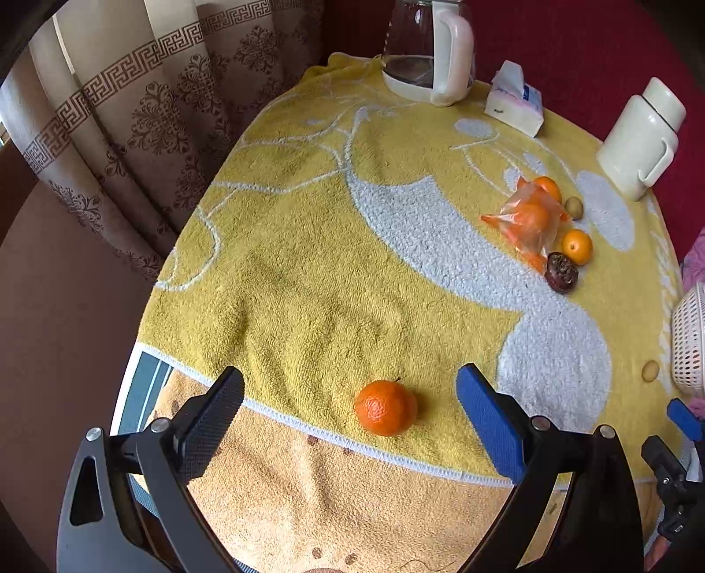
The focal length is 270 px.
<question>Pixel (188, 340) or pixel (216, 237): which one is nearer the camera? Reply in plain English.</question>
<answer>Pixel (188, 340) is nearer the lens.</answer>
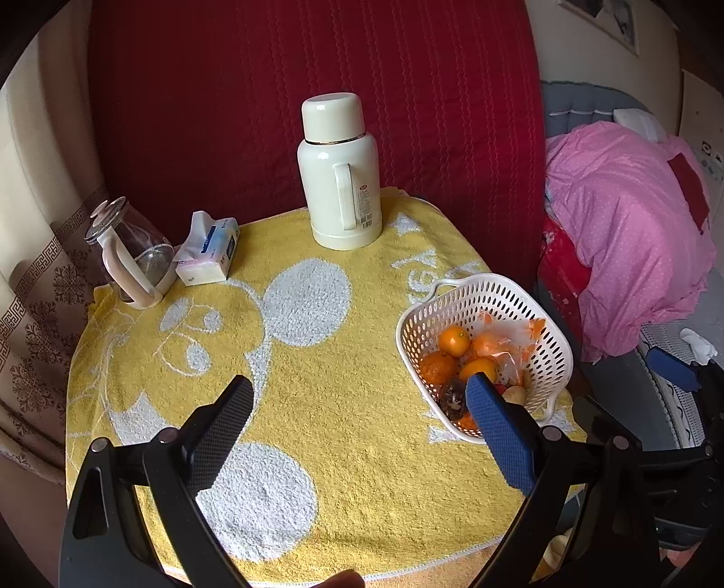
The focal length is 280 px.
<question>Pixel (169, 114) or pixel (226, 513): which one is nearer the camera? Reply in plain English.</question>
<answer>Pixel (226, 513) is nearer the lens.</answer>
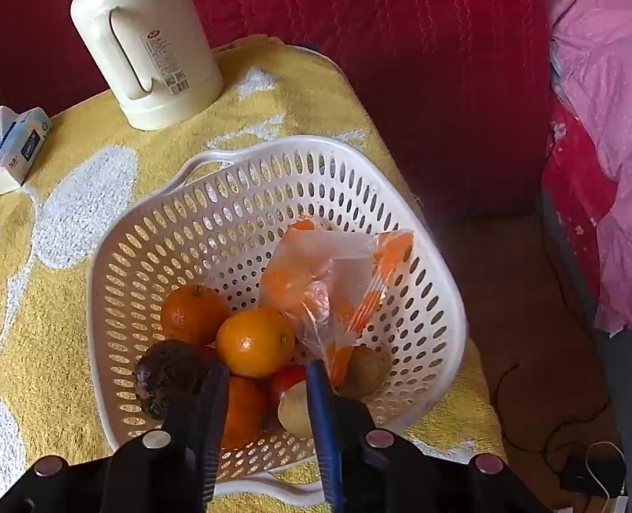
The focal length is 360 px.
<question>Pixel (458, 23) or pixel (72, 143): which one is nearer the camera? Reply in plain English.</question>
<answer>Pixel (72, 143) is nearer the lens.</answer>
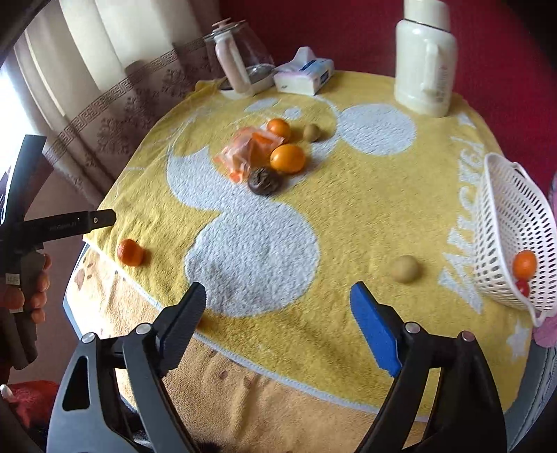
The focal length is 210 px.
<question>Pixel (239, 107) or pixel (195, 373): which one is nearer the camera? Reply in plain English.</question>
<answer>Pixel (195, 373) is nearer the lens.</answer>
